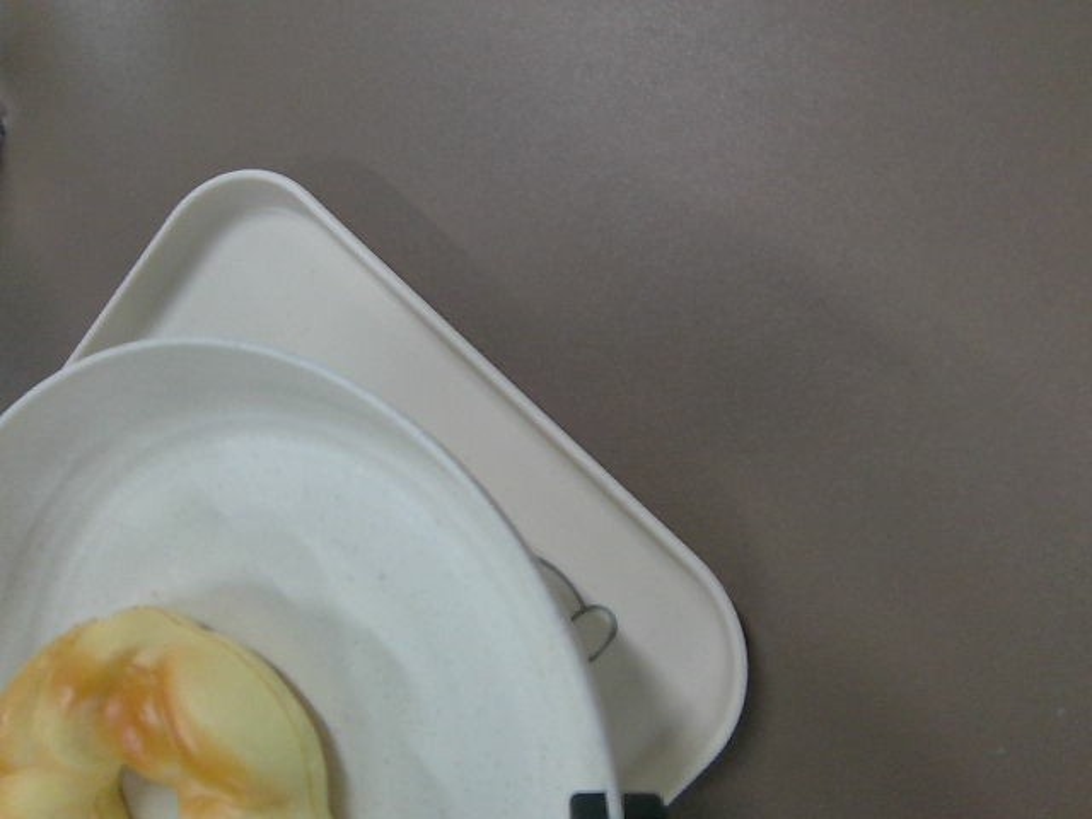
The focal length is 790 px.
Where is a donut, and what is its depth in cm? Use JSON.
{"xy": [152, 715], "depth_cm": 18.4}
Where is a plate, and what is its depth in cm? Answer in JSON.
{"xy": [258, 493], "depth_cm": 20.0}
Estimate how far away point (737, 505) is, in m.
0.209
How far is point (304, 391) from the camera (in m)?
0.182
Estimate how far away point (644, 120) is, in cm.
22.0
